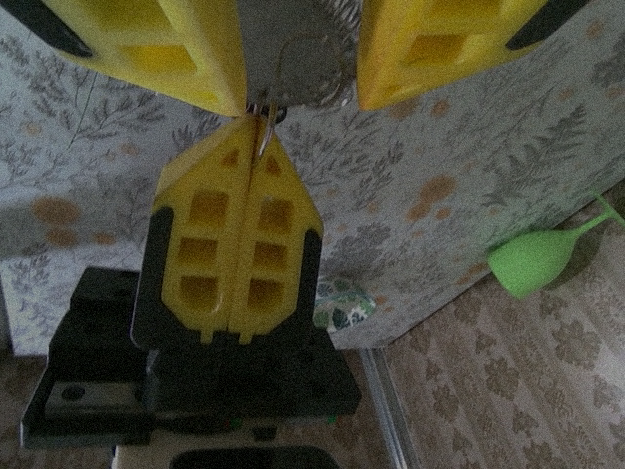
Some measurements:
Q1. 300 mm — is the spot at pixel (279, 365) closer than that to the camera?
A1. yes

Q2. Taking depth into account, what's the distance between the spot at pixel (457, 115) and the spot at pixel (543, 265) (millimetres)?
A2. about 301 mm

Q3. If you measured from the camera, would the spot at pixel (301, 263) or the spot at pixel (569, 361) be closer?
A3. the spot at pixel (301, 263)

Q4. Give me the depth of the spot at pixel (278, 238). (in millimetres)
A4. about 113 mm

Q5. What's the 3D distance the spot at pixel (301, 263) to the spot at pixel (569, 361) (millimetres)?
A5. about 622 mm

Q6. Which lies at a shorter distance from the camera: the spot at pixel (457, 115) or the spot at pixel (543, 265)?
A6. the spot at pixel (457, 115)

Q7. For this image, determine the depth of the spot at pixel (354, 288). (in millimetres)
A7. about 523 mm

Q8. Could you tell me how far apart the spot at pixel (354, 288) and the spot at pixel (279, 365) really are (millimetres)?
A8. about 400 mm

